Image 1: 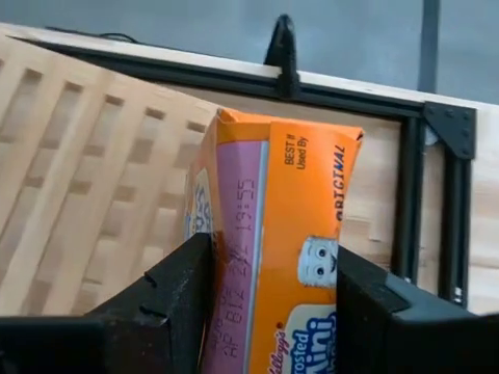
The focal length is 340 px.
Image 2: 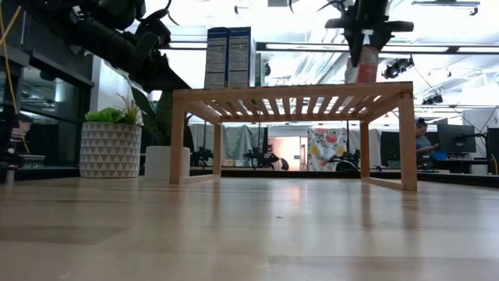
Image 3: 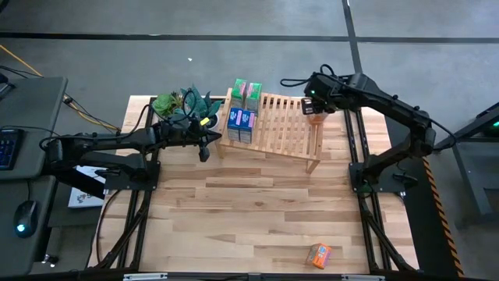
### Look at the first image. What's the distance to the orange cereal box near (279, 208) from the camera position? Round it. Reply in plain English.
It's about 8 centimeters away.

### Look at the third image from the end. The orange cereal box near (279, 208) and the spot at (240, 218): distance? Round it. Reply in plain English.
I'd say 1 centimeter.

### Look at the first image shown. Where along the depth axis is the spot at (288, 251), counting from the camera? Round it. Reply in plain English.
8 centimeters, roughly.

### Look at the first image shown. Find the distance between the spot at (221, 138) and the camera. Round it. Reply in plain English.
Its depth is about 8 centimeters.

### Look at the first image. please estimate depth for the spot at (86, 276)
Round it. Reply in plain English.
Maybe 19 centimeters.

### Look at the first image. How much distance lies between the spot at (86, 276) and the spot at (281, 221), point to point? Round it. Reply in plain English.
About 16 centimeters, straight-line.

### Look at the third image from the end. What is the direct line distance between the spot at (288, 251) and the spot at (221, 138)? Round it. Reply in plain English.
Close to 3 centimeters.

